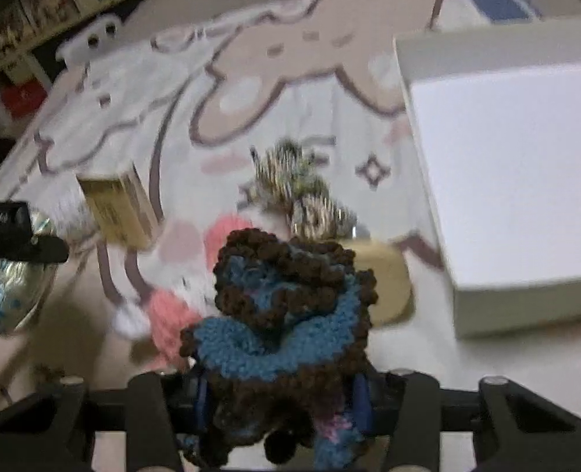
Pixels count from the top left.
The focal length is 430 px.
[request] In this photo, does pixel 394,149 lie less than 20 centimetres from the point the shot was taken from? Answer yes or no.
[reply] No.
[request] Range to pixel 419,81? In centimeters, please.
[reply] 37.1 centimetres.
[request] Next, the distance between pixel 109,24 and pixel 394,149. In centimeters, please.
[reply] 111.7 centimetres.
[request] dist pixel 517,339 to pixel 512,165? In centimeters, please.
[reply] 13.8 centimetres.
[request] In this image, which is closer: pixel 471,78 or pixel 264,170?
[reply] Pixel 264,170.
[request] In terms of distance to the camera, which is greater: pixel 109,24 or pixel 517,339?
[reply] Pixel 109,24.
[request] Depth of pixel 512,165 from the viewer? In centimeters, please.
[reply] 28.3 centimetres.
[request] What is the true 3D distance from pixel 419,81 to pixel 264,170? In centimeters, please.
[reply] 18.3 centimetres.
